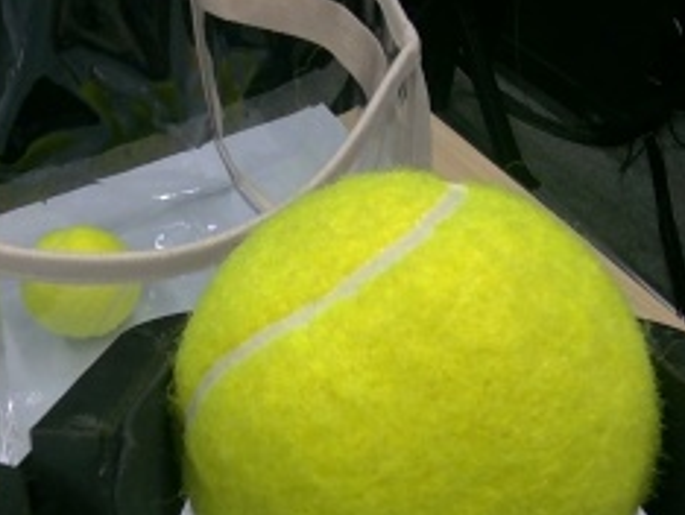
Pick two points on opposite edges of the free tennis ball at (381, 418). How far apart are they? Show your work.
Real size ≈ 5.8 cm
Opposite edges: (182, 444), (653, 383)
Apparent size = √((653 - 182)² + (444 - 383)²) = 475 px
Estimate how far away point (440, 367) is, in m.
0.067
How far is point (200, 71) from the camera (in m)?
0.403
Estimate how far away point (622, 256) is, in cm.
137.3
